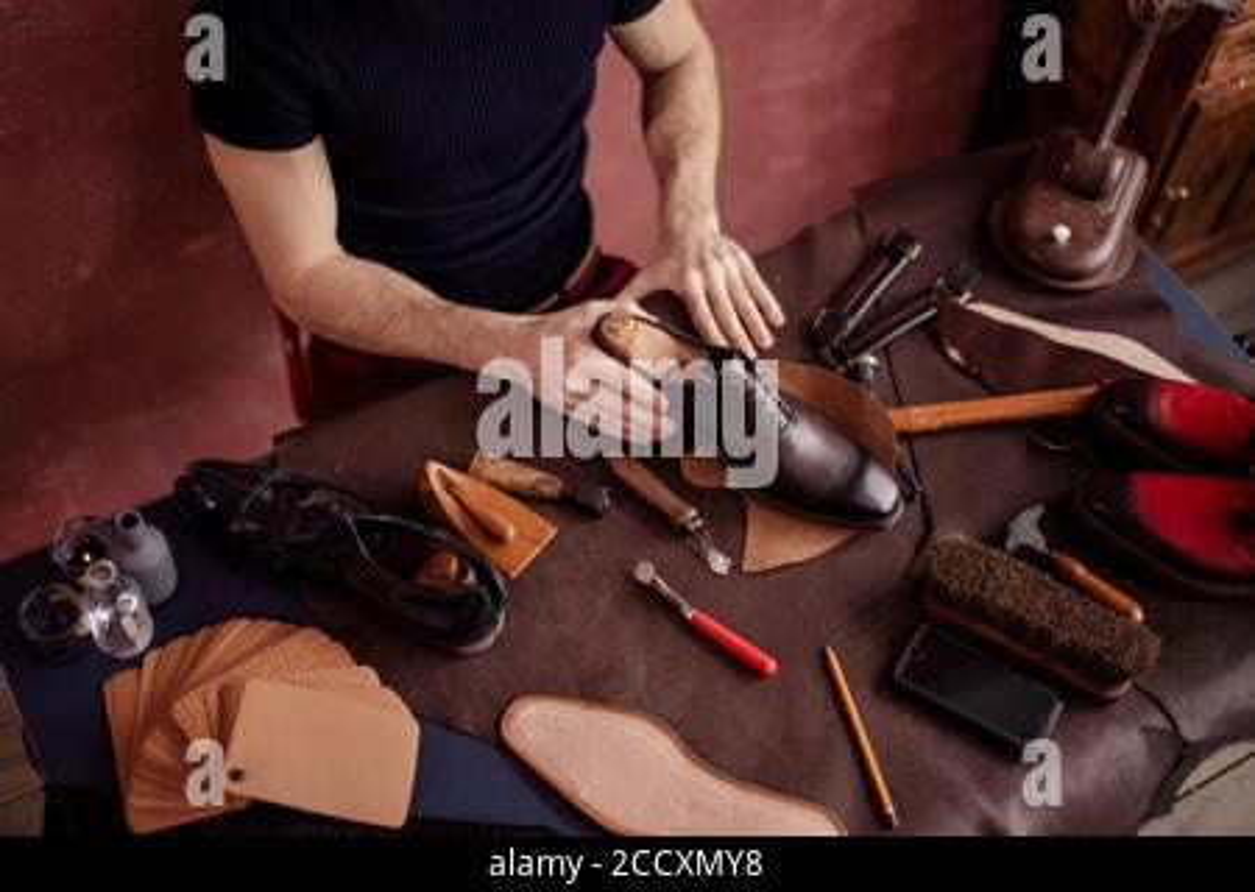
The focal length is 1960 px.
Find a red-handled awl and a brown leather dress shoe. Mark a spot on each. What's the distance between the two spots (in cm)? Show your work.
Red-handled awl: at (706, 623), depth ≈ 155.1 cm
Brown leather dress shoe: at (773, 425), depth ≈ 159.9 cm
Offset across the image ≈ 16.7 cm
Depth offset = 159.9 - 155.1 = 4.8 cm
Straight-line distance = √(offset across the image² + depth offset²) = √(16.7² + 4.8²) = 17.4 cm
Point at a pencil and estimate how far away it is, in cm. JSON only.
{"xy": [863, 740], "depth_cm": 150.6}
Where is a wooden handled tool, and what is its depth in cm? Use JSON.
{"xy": [991, 411], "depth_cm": 166.7}
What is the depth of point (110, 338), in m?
2.019
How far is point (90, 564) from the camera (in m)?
1.567
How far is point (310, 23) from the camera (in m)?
1.630
